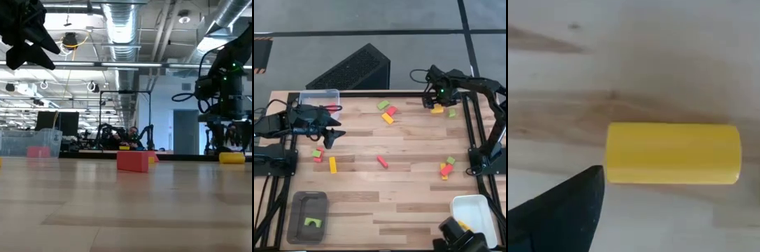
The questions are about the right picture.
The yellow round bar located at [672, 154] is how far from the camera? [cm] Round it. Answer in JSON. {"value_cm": 12}
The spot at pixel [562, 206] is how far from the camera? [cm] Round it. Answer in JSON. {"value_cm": 7}
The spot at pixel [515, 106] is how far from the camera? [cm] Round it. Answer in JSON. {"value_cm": 14}
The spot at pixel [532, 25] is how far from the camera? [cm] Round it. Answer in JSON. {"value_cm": 13}
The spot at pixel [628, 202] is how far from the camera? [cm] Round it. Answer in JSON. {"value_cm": 16}
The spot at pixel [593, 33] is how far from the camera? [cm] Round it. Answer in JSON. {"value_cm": 13}
